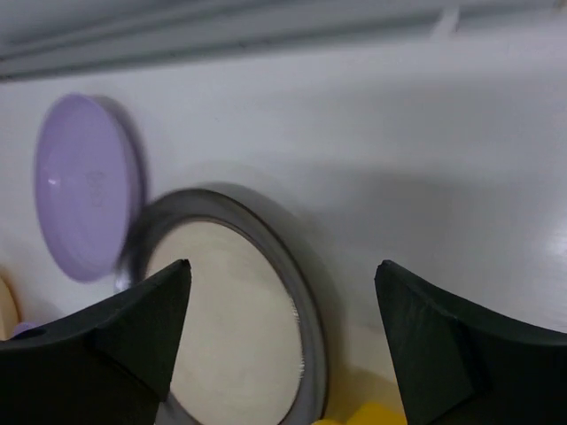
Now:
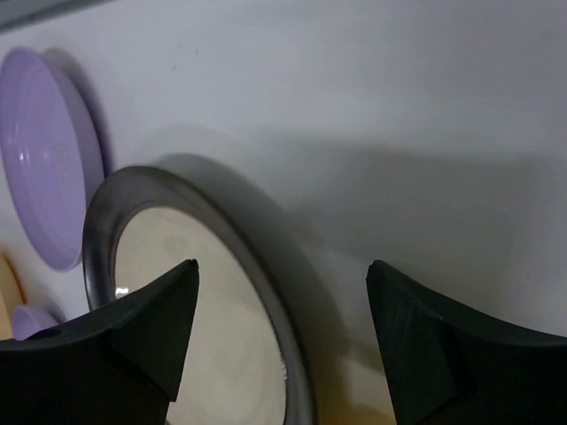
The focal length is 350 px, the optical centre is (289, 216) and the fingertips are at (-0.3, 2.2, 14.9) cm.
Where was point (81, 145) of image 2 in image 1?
[128, 172]
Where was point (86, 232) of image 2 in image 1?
[127, 243]
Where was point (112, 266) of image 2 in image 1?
[144, 273]
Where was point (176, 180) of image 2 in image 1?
[220, 197]
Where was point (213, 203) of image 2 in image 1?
[257, 214]
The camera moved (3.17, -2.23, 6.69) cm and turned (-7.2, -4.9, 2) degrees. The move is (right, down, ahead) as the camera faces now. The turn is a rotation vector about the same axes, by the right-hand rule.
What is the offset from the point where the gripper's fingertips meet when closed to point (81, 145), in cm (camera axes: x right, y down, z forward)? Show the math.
In image 1: (128, 172)
Lens distortion: small
Without the rotation = (128, 172) rotated by (7.2, 4.9, -2) degrees = (158, 134)
Parallax in x = 158 - 81 = 77 px
Pixels from centre = 158 - 289 = -131 px
Depth = (focal length * move right - pixels from centre * move ahead) / parallax = (350 * 3.17 - (-131) * 6.69) / 77 = (1109.5 - (-876.39)) / 77 = 1985.89 / 77 = 25.8 cm
Right of the camera ~ -15.5 cm
Down from the camera ~ -5.3 cm
From the fingertips = (right, down, depth) - fingertips = (-15.5, -5.3, 25.8) - (-0.3, 2.2, 14.9) = (-15.2, -7.5, 10.9) cm
If I closed now, would that point be between the fingertips? no
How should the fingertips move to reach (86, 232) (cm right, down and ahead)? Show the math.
In image 1: (127, 243)
Lens distortion: small
Without the rotation = (127, 243) rotated by (7.2, 4.9, -2) degrees = (163, 204)
Parallax in x = 163 - 86 = 77 px
Pixels from centre = 163 - 289 = -126 px
Depth = (focal length * move right - pixels from centre * move ahead) / parallax = (350 * 3.17 - (-126) * 6.69) / 77 = (1109.5 - (-842.94)) / 77 = 1952.44 / 77 = 25.4 cm
Right of the camera ~ -15.0 cm
Down from the camera ~ 1.1 cm
From the fingertips = (right, down, depth) - fingertips = (-15.0, 1.1, 25.4) - (-0.3, 2.2, 14.9) = (-14.7, -1.1, 10.5) cm
If I closed now, would that point be between the fingertips? no
